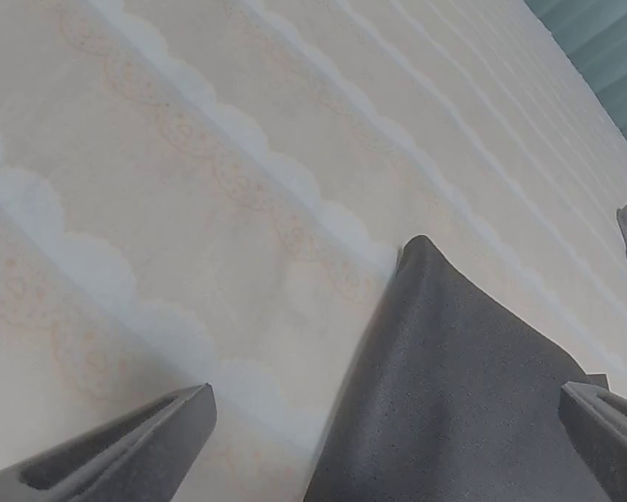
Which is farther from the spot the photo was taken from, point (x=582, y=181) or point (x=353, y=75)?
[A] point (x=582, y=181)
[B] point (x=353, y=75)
[A] point (x=582, y=181)
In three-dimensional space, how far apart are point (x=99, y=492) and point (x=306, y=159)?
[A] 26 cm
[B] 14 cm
[B] 14 cm
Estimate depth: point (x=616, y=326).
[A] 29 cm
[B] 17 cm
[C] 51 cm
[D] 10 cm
[A] 29 cm
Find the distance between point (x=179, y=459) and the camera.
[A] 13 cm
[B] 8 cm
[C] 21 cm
[B] 8 cm
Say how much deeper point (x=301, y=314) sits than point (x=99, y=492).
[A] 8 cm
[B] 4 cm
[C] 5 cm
[A] 8 cm
